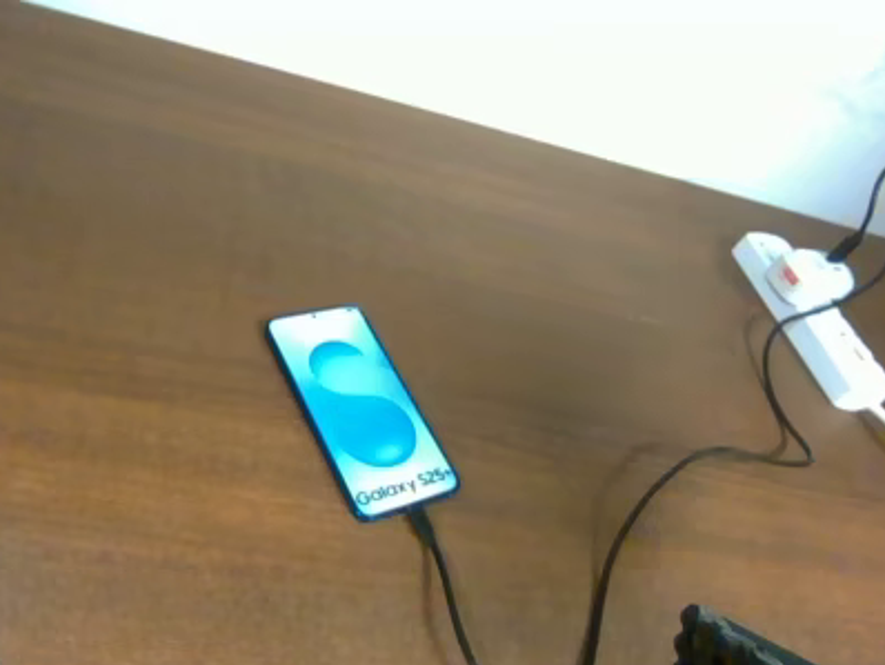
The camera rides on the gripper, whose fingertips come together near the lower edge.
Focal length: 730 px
Operator: What's the sideways correction so the jaws line up with the phone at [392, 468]?
Options: left: 3.1 cm | right: 3.1 cm
Robot: right: 3.1 cm
Operator: distance from camera to the phone?
Options: 12.8 cm | 45.0 cm | 24.0 cm
Robot: 45.0 cm
